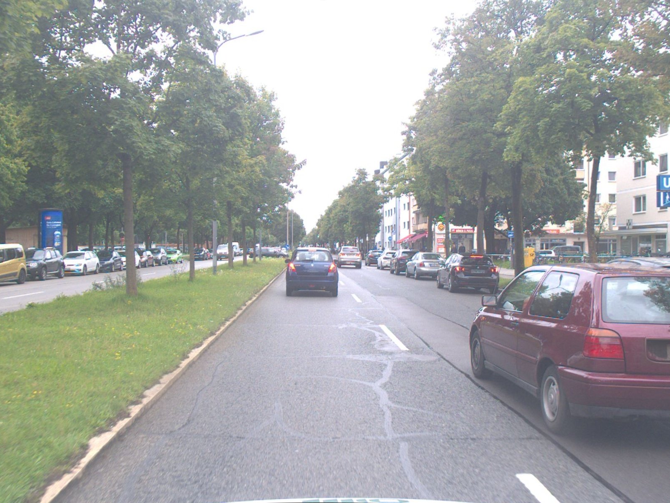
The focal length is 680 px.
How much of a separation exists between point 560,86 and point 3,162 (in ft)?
102

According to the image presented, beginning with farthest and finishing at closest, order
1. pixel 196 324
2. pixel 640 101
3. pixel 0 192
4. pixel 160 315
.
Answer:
pixel 0 192, pixel 640 101, pixel 160 315, pixel 196 324

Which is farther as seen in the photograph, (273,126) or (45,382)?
(273,126)

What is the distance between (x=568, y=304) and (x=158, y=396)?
3.96 m

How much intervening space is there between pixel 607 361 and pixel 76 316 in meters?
10.5

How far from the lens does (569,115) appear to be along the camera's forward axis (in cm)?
2135

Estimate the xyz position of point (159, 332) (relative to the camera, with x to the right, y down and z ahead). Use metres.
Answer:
(-2.61, 1.15, 10.01)

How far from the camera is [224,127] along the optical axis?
16319 mm

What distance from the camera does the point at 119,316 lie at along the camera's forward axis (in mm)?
12946

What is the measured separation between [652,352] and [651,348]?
0.03 metres

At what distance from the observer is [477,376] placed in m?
8.18

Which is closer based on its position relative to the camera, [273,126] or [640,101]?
[640,101]

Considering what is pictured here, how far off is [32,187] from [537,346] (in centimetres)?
4788

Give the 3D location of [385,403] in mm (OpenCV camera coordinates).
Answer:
(500, 1432, 6725)

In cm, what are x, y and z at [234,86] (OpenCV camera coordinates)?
(-240, -373, 1602)

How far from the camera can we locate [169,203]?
2225cm

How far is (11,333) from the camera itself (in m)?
10.0

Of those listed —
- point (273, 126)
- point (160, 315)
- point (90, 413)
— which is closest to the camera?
point (90, 413)

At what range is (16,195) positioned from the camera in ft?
140

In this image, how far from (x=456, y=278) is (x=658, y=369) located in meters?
20.5

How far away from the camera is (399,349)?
1028cm

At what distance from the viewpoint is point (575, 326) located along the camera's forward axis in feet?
18.3

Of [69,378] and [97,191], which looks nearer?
[69,378]
